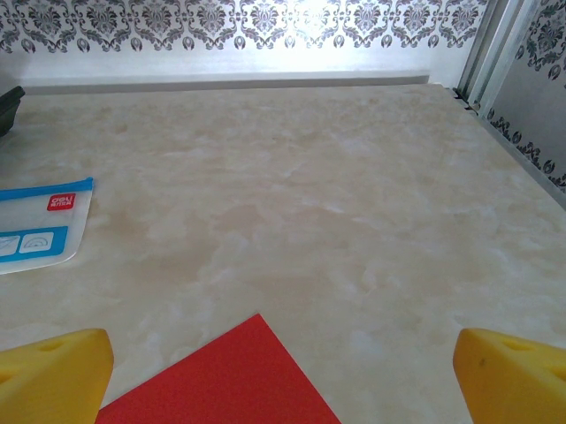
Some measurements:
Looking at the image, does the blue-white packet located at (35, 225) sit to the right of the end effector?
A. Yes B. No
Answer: B
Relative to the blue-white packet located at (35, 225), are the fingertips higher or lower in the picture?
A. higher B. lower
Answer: B
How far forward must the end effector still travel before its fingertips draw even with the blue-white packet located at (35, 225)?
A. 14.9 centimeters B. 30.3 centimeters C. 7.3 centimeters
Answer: A
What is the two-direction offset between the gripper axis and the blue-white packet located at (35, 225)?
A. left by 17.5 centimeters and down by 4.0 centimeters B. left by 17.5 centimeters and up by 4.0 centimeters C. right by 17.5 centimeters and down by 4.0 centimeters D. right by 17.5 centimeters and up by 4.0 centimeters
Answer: A
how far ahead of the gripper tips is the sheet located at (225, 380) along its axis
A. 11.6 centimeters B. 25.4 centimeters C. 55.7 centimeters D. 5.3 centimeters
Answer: D
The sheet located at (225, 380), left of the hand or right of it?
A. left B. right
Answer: A
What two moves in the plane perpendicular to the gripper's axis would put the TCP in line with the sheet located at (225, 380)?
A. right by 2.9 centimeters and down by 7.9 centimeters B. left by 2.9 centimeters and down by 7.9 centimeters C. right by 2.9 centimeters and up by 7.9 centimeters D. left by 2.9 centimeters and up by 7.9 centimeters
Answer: B
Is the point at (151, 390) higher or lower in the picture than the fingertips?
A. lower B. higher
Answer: A
